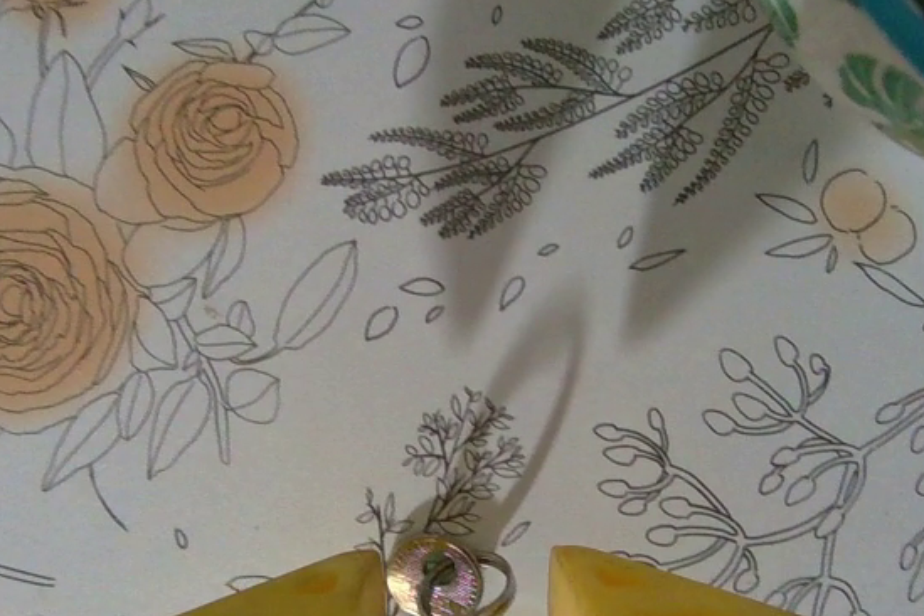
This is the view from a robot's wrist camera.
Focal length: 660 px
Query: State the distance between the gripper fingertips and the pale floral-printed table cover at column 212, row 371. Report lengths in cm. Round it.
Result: ~5 centimetres.
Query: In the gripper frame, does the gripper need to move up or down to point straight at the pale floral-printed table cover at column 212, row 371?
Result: Up.
